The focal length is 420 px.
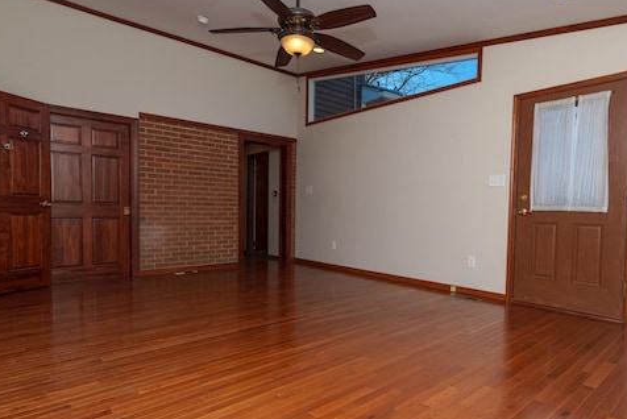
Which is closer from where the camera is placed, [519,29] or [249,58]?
[519,29]

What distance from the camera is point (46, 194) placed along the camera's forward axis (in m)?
4.69

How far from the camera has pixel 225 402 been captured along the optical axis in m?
2.06

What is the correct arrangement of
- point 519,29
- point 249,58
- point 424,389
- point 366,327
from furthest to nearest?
point 249,58
point 519,29
point 366,327
point 424,389

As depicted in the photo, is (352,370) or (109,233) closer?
(352,370)

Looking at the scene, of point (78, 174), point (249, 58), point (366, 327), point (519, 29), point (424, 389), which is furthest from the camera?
point (249, 58)

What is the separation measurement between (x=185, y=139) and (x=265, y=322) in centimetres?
335

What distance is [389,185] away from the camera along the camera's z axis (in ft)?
18.3

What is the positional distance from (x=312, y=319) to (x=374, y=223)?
2.51 metres

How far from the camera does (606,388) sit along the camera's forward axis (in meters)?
2.16

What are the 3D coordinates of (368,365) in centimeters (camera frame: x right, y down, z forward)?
(34, 97, 252)

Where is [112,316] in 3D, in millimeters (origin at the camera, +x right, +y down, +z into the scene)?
(-1667, 904, 3585)

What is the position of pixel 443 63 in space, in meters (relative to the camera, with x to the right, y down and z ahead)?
(1.62, -1.80, 5.11)

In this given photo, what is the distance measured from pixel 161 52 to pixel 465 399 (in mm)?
5349

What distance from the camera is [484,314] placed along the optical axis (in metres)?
3.78

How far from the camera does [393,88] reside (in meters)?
5.61

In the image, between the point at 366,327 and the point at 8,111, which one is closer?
the point at 366,327

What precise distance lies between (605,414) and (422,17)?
3785mm

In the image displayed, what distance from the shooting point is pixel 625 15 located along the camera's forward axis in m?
3.56

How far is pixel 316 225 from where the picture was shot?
264 inches

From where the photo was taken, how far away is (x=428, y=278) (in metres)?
5.06

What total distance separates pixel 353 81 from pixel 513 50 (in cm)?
241

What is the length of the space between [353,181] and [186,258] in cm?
262
